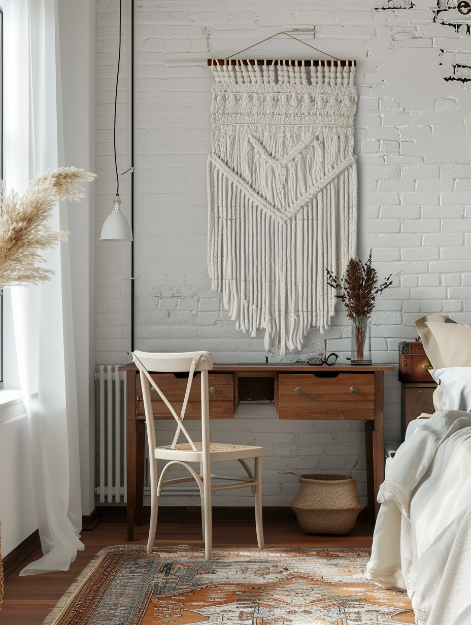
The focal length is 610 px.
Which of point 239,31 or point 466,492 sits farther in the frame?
point 239,31

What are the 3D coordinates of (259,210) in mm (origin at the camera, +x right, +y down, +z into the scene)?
(132, -559, 3312)

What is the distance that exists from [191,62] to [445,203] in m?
1.60

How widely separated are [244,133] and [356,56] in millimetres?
749

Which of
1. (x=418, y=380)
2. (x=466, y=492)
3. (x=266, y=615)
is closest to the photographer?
(x=466, y=492)

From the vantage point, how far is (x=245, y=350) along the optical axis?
3.33 metres

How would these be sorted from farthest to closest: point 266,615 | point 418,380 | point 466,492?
1. point 418,380
2. point 266,615
3. point 466,492

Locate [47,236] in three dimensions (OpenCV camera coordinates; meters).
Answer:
(-0.47, -0.19, 1.53)

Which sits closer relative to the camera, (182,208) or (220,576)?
(220,576)

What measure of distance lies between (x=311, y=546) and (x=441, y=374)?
3.29 ft

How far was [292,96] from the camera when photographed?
10.8ft

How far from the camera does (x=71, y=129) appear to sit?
3.16 meters

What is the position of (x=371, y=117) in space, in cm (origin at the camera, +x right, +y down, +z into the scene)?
(75, -107, 333)

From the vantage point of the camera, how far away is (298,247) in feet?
10.8

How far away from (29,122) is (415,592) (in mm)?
2272

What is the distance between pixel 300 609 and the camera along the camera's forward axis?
210 centimetres

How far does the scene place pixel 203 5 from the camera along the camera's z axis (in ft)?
10.9

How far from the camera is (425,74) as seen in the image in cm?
332

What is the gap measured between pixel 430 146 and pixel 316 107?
0.66m

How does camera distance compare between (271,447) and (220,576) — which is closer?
(220,576)

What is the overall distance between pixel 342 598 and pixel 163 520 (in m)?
1.33

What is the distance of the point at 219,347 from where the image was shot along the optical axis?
131 inches

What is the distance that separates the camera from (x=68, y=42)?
317 centimetres
